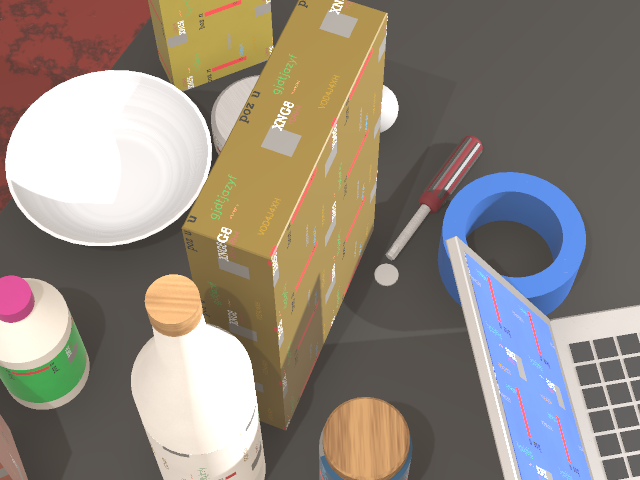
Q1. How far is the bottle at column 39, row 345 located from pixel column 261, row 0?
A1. 348 millimeters

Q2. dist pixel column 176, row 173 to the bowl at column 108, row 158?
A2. 61 millimeters

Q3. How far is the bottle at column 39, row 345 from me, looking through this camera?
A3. 911 millimeters

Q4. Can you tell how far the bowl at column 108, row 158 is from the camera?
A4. 1096 millimeters

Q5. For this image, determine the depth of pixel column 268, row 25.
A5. 1103 millimeters

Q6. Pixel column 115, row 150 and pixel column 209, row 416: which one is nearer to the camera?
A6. pixel column 209, row 416

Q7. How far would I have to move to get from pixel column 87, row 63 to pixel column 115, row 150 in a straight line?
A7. 1010 millimeters

